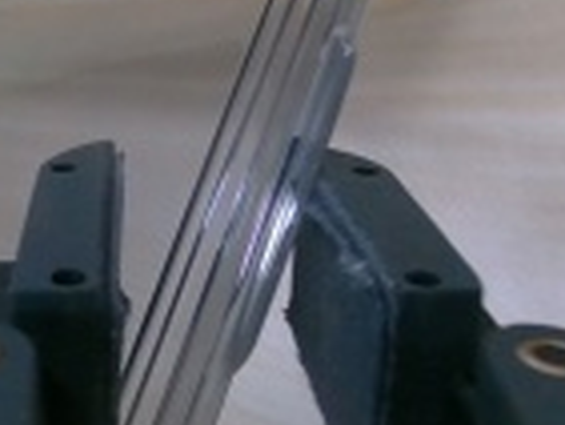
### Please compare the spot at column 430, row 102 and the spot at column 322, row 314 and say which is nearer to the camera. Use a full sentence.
Of the spot at column 430, row 102 and the spot at column 322, row 314, the lower depth value goes to the spot at column 322, row 314.

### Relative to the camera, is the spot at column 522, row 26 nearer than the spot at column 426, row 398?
Nope

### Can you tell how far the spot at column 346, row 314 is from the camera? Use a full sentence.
Seen from the camera, the spot at column 346, row 314 lies at a depth of 85 mm.

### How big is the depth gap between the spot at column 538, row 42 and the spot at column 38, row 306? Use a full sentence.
The front-to-back separation from the spot at column 38, row 306 back to the spot at column 538, row 42 is 80 mm.

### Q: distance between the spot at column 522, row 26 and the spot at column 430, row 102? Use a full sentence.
The estimated distance from the spot at column 430, row 102 to the spot at column 522, row 26 is 20 mm.

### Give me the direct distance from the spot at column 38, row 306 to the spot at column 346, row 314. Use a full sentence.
The direct distance between the spot at column 38, row 306 and the spot at column 346, row 314 works out to 29 mm.

